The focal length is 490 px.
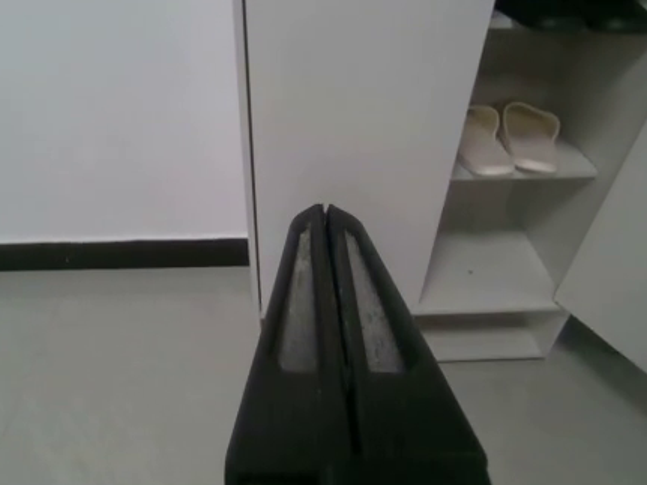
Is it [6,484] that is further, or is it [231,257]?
[231,257]

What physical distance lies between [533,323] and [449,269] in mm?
182

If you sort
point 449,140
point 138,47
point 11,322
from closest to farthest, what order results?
point 449,140 → point 138,47 → point 11,322

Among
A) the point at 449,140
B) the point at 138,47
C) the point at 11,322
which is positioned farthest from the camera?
the point at 11,322

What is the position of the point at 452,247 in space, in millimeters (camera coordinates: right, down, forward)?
(214, 7, 842)

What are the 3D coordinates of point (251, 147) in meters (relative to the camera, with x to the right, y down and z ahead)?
(-0.076, -0.099, 0.512)

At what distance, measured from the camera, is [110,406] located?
734 mm

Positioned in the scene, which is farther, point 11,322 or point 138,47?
point 11,322

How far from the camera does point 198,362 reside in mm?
801

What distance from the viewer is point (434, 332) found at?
85.1cm

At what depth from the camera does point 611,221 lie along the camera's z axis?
640 mm

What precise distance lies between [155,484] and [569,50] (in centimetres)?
84.5

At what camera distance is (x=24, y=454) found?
675 mm

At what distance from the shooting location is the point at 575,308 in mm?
729

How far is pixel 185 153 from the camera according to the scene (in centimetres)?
79.9

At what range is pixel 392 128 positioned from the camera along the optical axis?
52.5cm

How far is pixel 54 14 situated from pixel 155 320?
19.81 inches

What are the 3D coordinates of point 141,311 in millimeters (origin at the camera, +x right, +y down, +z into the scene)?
(-329, 125, 865)

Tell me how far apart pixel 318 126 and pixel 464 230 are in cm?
45.3

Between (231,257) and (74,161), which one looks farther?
(231,257)

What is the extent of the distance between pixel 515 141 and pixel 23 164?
0.766 meters

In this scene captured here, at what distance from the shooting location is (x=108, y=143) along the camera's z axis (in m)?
0.772

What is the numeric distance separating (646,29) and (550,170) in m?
0.190
